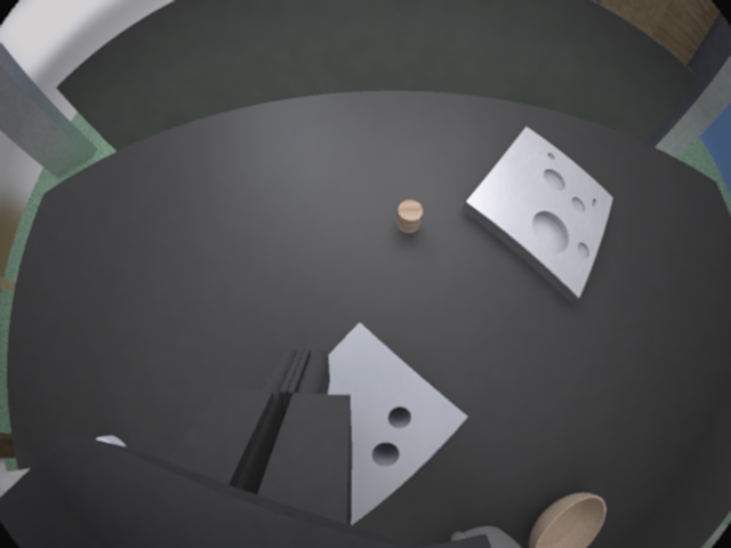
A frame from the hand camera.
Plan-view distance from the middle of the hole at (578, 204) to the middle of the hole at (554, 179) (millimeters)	40mm
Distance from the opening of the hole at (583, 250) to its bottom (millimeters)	4mm
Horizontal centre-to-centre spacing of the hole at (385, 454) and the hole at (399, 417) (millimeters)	23mm
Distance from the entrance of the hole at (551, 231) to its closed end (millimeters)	9mm
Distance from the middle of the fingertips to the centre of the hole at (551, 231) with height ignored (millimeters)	237mm
